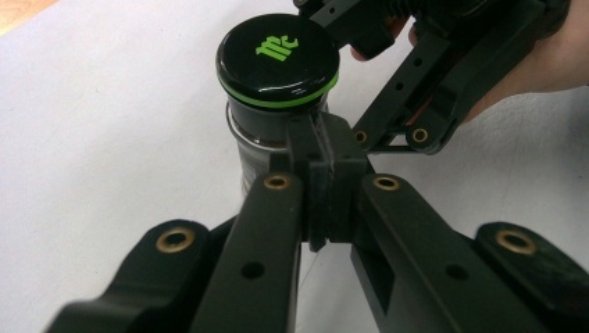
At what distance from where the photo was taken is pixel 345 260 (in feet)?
0.574

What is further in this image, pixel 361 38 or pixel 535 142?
pixel 535 142

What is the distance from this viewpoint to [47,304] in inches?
6.10

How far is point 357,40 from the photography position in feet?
0.499

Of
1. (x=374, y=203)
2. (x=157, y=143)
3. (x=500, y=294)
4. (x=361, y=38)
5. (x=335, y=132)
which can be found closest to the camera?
(x=500, y=294)

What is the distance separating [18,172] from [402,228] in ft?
0.758

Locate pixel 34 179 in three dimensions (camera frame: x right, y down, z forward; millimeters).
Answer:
(-162, 8, 185)

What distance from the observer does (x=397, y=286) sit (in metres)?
0.061

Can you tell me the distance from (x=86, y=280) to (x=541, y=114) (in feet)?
1.087

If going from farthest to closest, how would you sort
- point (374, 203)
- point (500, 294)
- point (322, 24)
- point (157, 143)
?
point (157, 143)
point (322, 24)
point (374, 203)
point (500, 294)

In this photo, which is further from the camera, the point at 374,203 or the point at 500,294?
the point at 374,203

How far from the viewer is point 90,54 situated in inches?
9.24

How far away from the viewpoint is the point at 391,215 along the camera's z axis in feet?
0.219

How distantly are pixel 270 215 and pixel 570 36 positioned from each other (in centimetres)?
13.0

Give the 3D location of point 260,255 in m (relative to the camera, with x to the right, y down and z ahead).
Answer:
(-0.006, 0.017, 0.056)

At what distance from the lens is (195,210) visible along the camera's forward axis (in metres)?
0.183

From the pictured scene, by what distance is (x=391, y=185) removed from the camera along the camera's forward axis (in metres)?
0.080

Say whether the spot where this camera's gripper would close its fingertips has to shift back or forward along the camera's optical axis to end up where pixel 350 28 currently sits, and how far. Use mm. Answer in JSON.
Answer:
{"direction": "forward", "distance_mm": 28}

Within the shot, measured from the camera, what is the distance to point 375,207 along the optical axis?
2.77 inches

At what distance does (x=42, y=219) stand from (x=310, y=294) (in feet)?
0.529

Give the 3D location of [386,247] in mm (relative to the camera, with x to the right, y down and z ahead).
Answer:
(20, 18, 65)

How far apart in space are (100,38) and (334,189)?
257 mm

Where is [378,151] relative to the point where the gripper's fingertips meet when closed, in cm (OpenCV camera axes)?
(2.9, -0.1, 1.4)

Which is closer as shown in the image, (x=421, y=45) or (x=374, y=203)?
(x=374, y=203)

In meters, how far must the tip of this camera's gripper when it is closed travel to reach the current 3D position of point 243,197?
0.092

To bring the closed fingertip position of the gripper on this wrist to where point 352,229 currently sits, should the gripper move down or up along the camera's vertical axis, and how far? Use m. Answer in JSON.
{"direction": "down", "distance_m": 0.023}

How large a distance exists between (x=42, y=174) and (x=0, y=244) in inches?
1.75
